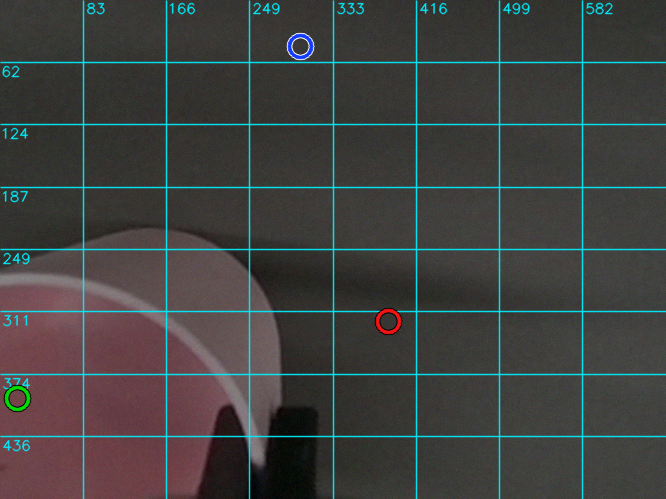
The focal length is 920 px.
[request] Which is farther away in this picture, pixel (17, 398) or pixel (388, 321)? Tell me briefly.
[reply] Depth comparison of pixel (17, 398) and pixel (388, 321): the farther is pixel (388, 321).
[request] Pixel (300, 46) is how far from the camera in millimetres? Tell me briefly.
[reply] The depth of pixel (300, 46) is 208 mm.
